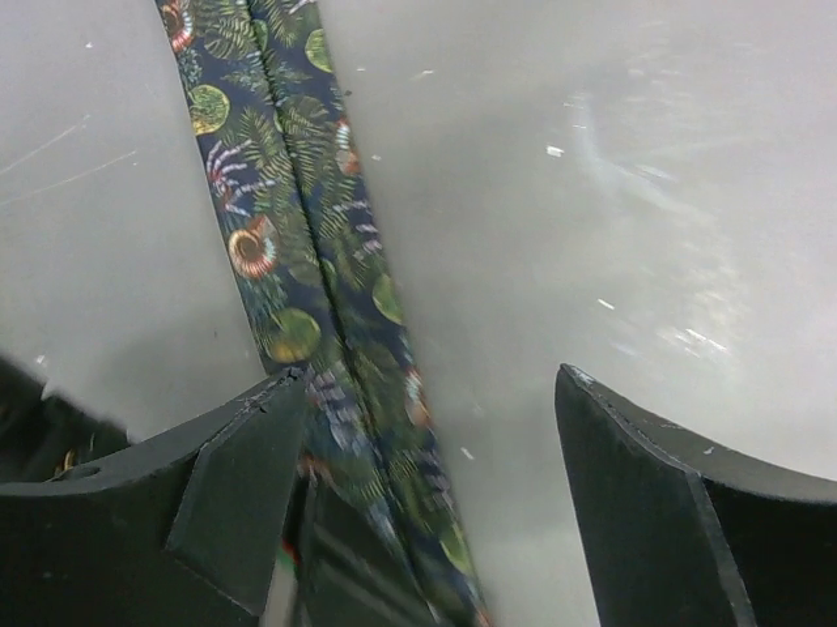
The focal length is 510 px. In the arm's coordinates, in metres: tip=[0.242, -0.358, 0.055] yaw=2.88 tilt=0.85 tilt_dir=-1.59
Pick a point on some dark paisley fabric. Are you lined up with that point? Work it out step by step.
Dark paisley fabric: at (271, 127)
Where the gripper would land if lowered vertically: (457, 362)
Error right in the image ≈ -0.057 m
Error up in the image ≈ 0.081 m
Image right, in the arm's axes = (cos(yaw), sin(yaw)) = (cos(2.88), sin(2.88)) = (-0.966, 0.259)
Image up, in the arm's axes = (-sin(yaw), cos(yaw)) = (-0.259, -0.966)
Move = error right × image right + error up × image up = -0.057 × (-0.966, 0.259) + 0.081 × (-0.259, -0.966) = (0.034, -0.093) m
Target = tip + move = (0.242, -0.358) + (0.034, -0.093) = (0.276, -0.451) m
Distance to move = √(0.034² + (-0.093)²) = 0.099 m
Lined up (within 0.02 m)? 0.099 ≥ 0.02, so no
